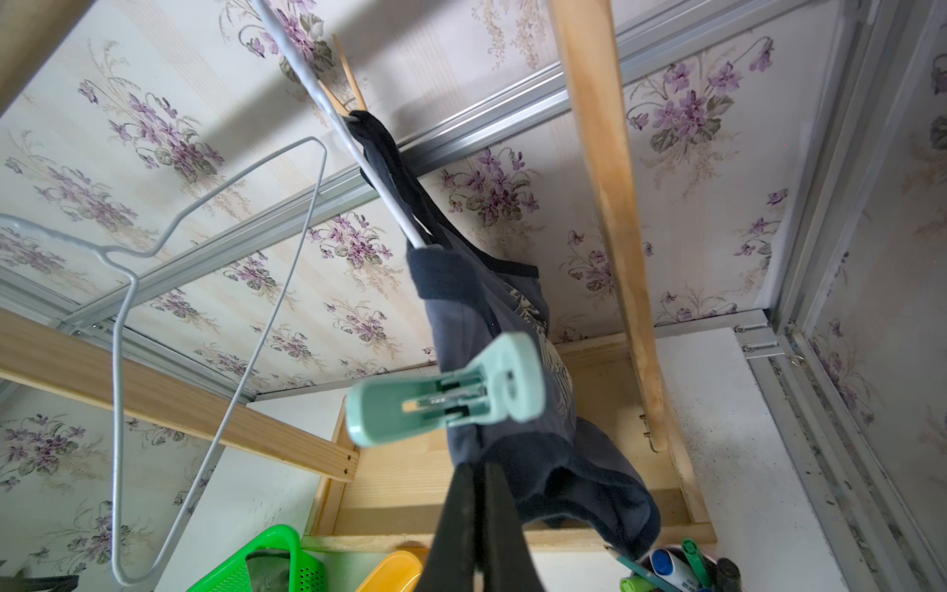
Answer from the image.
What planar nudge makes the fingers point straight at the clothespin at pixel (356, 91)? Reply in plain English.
To line the gripper up with the clothespin at pixel (356, 91), it should move 122 millimetres to the left and 109 millimetres up.
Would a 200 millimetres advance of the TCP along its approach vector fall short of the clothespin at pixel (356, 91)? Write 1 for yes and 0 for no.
1
